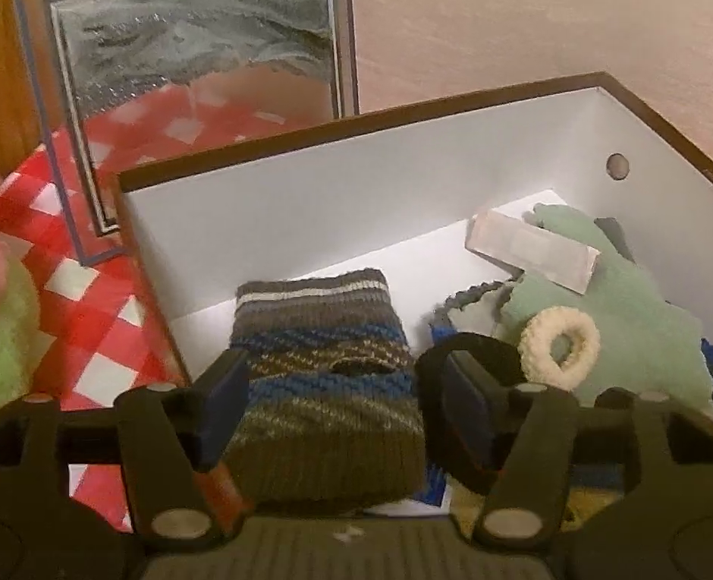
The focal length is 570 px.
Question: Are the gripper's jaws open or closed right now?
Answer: They are open.

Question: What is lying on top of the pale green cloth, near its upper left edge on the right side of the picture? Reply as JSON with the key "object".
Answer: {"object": "small pale pinkish rectangular packet or box"}

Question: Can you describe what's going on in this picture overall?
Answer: A dark gripper is positioned over an open box with a white interior and a brown rim, which sits on a red and white checked cloth. Inside the box are several soft-looking things, including knitwear, pale green fabric and a cream fuzzy ring. A framed picture or clear panel stands behind the box on the left.

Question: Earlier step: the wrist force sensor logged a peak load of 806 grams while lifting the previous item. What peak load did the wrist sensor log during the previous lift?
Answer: The wrist sensor logged a peak load of 806 grams.

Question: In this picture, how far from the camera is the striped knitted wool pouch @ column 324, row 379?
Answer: Approximately 253 mm.

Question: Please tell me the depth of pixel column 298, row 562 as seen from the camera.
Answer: Approximately 57 mm.

